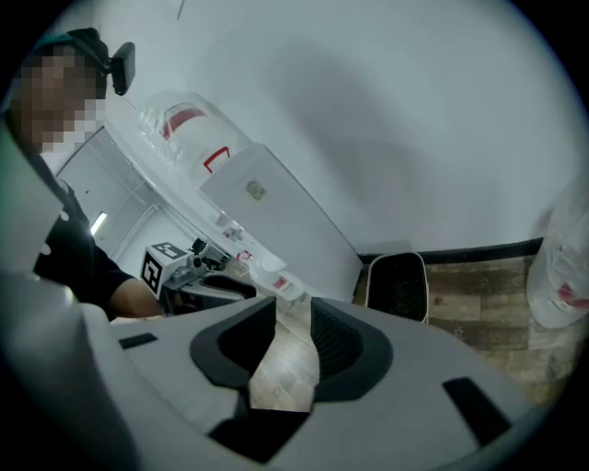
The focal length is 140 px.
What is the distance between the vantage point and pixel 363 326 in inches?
2.45

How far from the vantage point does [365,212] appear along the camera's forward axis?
0.503 metres

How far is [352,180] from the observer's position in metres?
0.425

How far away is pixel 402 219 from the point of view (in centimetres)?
43.2

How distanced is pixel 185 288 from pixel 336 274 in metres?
0.597

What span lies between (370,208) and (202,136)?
656 millimetres

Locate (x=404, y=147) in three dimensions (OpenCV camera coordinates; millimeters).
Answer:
(276, -215, 260)

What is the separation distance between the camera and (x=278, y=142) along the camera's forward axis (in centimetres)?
43.1

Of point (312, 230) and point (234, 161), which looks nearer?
point (234, 161)

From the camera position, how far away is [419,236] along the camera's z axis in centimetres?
44.3

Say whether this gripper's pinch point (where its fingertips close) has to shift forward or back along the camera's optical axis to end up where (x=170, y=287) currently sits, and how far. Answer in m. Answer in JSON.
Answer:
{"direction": "forward", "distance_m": 0.050}

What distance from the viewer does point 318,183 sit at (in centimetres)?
50.2

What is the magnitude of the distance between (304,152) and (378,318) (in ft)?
1.575

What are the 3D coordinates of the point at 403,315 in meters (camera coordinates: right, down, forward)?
(0.374, 0.281, 0.361)

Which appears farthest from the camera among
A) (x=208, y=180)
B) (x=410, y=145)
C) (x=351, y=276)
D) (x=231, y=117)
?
(x=351, y=276)

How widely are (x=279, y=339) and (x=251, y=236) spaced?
0.819 metres

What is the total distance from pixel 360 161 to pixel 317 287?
488 mm

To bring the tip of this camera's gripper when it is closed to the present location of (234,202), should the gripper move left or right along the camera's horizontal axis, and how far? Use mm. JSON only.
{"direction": "left", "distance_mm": 170}

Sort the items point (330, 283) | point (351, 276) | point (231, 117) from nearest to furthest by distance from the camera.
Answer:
1. point (231, 117)
2. point (330, 283)
3. point (351, 276)

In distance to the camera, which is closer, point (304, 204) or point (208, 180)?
point (208, 180)

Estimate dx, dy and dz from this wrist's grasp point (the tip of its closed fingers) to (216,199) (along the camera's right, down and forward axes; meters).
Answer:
(-0.213, -0.151, 0.255)

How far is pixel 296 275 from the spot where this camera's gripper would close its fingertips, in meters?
0.412

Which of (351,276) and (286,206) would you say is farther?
(351,276)

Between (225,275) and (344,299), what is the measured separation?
0.624 m

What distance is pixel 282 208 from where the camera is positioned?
1.594ft

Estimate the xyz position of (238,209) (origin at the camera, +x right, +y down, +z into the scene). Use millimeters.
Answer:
(-165, -73, 398)

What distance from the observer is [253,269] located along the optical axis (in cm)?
83.7
